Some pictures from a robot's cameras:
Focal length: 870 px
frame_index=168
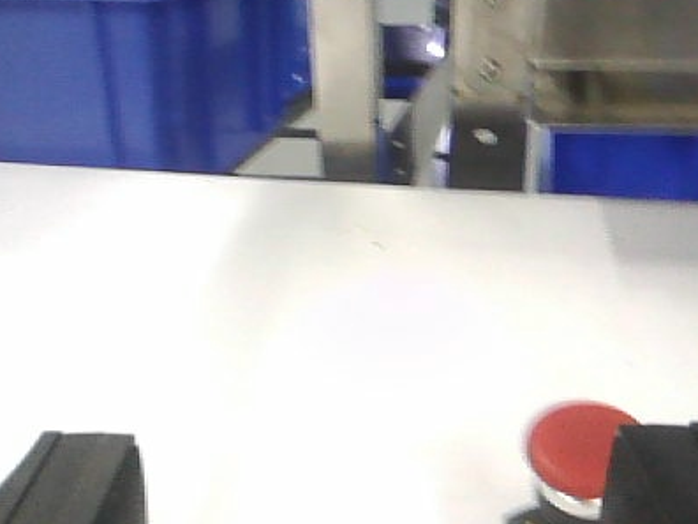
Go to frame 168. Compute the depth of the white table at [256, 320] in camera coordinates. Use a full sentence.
As far as I can tell, the white table at [256, 320] is 425 mm from the camera.
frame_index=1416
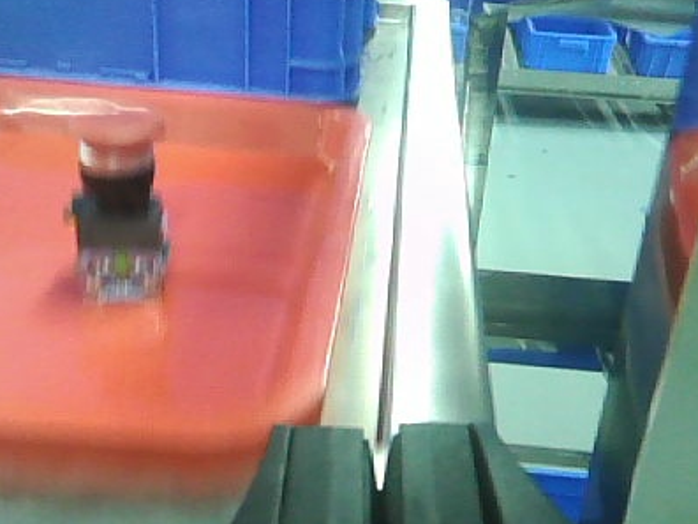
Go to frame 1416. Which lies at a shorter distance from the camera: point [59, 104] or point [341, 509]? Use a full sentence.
Of point [59, 104] and point [341, 509], the one in front from the camera's view is point [341, 509].
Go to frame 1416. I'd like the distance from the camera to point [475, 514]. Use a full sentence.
Measured from the camera, point [475, 514] is 98 mm away.
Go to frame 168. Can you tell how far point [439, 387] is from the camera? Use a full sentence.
The camera depth at point [439, 387] is 371 mm.
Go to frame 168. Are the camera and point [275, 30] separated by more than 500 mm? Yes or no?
Yes.
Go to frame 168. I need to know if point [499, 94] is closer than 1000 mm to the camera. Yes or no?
Yes.
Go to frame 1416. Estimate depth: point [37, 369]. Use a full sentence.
The camera is separated from point [37, 369] by 313 mm.
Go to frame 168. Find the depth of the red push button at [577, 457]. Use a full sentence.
The red push button at [577, 457] lies at roughly 235 mm from the camera.
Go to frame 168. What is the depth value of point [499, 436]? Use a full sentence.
The camera sees point [499, 436] at a depth of 341 mm.
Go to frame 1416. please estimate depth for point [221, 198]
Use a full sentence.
The distance between the lens and point [221, 198] is 455 mm.
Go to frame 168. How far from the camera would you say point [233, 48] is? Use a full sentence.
The distance from the camera to point [233, 48] comes out to 709 mm.
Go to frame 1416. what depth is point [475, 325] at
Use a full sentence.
Looking through the camera, point [475, 325] is about 320 mm away.
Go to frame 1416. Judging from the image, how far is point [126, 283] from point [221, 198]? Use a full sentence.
A string stretched from point [126, 283] to point [221, 198] would measure 113 mm.
